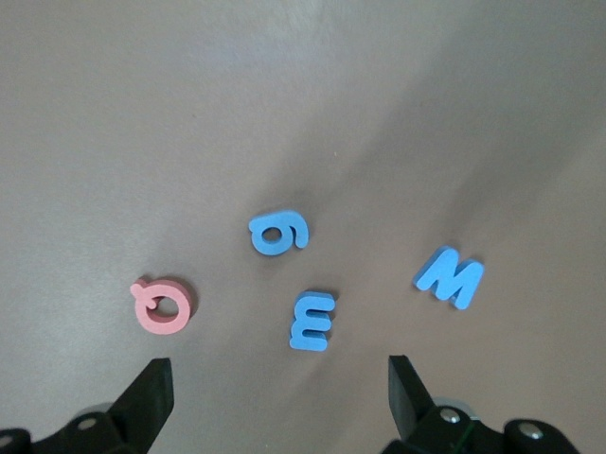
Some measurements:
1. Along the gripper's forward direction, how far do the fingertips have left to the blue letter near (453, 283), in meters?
Approx. 0.065 meters.
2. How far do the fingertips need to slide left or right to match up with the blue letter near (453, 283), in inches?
Right: 4.1 inches.
